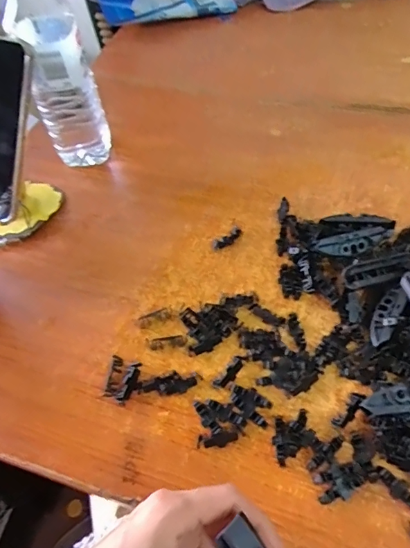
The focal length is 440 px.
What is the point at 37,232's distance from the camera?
477mm

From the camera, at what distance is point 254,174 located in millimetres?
502

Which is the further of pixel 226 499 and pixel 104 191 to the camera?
pixel 104 191

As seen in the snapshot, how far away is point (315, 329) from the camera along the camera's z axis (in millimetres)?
383

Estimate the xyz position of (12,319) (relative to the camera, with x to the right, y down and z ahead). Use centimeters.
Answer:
(-18.0, 4.2, 42.0)

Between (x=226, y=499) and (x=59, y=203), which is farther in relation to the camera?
(x=59, y=203)

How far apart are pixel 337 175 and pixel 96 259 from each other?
280mm

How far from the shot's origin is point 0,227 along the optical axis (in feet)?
1.516

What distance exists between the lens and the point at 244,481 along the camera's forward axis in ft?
1.045

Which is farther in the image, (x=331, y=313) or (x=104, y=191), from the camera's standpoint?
(x=104, y=191)

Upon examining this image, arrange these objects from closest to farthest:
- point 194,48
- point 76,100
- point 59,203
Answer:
1. point 76,100
2. point 59,203
3. point 194,48

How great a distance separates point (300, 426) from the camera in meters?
0.334

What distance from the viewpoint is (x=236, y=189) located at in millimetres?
492

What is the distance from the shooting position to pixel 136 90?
599 mm

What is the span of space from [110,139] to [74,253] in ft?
0.549

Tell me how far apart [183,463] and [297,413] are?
0.094 m

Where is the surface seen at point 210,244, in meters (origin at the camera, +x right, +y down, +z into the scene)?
(0.005, -0.030, 0.449)

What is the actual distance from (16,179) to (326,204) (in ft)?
1.045

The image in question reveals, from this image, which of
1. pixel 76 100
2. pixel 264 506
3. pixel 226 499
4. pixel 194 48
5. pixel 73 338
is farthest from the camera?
pixel 194 48

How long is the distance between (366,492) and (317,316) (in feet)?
0.465

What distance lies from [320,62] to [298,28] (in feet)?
0.330

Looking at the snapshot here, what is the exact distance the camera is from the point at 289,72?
626 millimetres

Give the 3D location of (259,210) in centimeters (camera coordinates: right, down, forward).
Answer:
(5.9, -6.9, 47.5)
